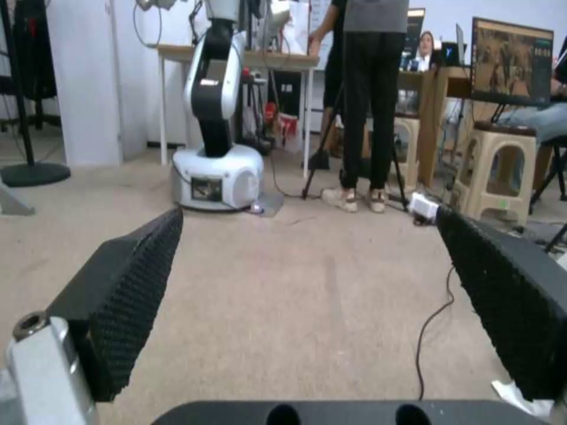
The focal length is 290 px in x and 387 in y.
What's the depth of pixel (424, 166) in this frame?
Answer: 2.34 m.
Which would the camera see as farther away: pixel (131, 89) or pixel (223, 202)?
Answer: Pixel (131, 89).
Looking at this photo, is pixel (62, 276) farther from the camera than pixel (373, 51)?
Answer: No.
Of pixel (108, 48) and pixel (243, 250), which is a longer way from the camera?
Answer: Pixel (108, 48).
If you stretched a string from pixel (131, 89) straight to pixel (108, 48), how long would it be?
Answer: 0.39 m.
